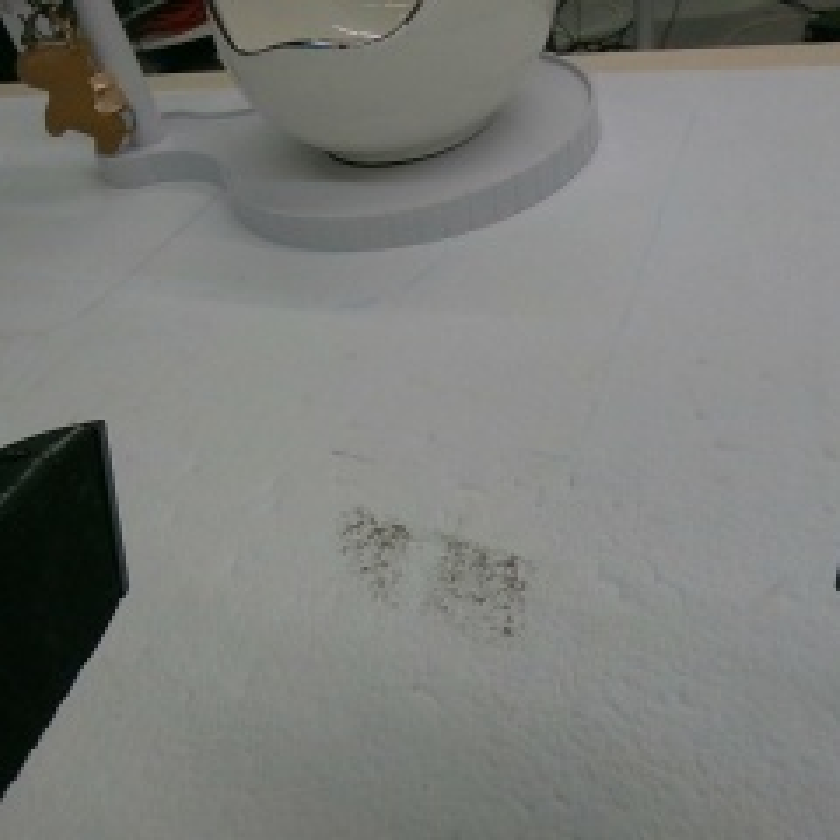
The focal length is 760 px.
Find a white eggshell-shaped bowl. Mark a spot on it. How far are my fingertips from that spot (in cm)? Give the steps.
Where the fingertips would meet: pixel (458, 477), depth ≈ 11.2 cm
White eggshell-shaped bowl: pixel (379, 78), depth ≈ 26.3 cm
Forward = object depth - fingertip depth = 26.3 - 11.2 = 15.1 cm
Right of the fingertips ≈ -1.5 cm
Down from the fingertips ≈ -12.7 cm
Distance = √(forward² + right² + down²) = √(15.1² + (-1.5)² + (-12.7)²) = 19.8 cm
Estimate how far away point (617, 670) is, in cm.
15.5
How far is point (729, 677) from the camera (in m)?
0.150
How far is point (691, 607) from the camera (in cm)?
16.2
